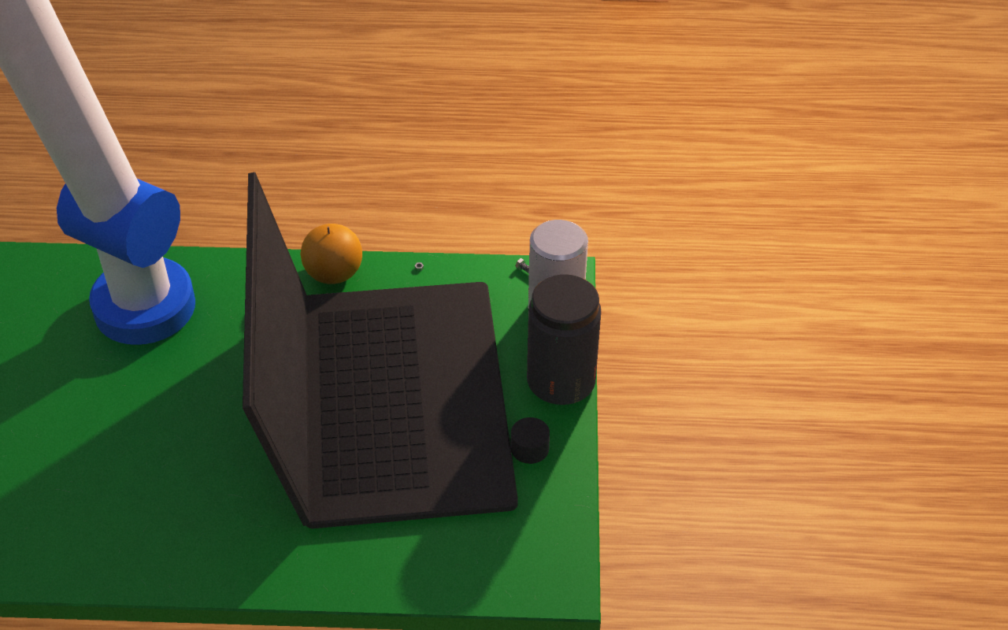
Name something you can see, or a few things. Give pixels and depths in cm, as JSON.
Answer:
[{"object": "cap", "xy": [530, 440], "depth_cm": 148.1}]

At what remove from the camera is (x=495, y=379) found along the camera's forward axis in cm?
156.1

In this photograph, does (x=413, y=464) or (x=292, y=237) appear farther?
(x=292, y=237)

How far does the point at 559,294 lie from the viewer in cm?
147.4

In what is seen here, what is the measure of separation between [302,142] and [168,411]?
1.56 meters

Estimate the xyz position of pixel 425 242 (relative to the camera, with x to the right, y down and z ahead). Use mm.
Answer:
(-160, -147, 2815)

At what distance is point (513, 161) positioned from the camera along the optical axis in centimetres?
298.5

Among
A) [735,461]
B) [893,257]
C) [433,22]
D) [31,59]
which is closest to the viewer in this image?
[31,59]

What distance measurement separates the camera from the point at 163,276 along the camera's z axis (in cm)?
159.7

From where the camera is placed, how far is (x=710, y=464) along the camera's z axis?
2438 mm

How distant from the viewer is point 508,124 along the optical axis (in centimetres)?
307.2

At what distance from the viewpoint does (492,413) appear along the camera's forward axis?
152.7 centimetres

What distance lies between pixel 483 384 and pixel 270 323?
10.32 inches

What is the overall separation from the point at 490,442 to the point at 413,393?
0.11m

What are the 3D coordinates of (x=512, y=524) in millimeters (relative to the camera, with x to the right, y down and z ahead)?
(9, 219, 1443)

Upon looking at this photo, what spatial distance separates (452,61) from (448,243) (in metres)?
0.61

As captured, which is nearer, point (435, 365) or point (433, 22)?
point (435, 365)

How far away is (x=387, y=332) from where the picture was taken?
5.272 feet
